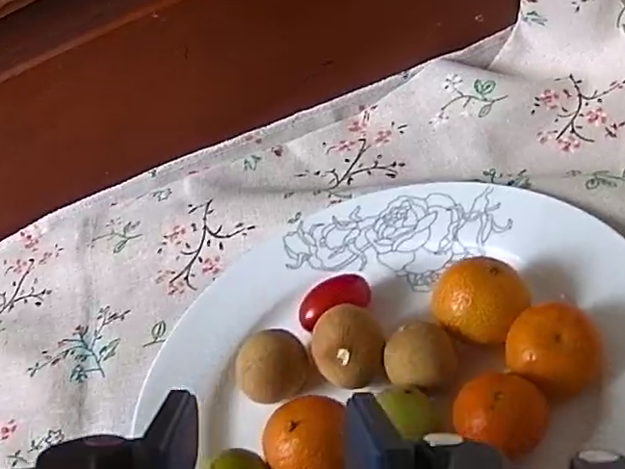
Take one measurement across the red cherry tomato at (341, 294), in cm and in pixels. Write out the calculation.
True size ≈ 2.9 cm
Endpoints: (299, 314), (367, 283)
Size in pixels = sqrt((367 - 299)^2 + (314 - 283)^2) = 75 px
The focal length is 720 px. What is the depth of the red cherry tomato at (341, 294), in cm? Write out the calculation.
Depth = focal length * true size / size in pixels = 720 * 2.9 / 75 = 27.8 cm
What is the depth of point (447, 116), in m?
0.354
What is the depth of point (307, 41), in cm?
36.9
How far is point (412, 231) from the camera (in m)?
0.300
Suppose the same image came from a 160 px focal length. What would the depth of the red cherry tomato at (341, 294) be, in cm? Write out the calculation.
Depth = focal length * true size / size in pixels = 160 * 2.9 / 75 = 6.2 cm
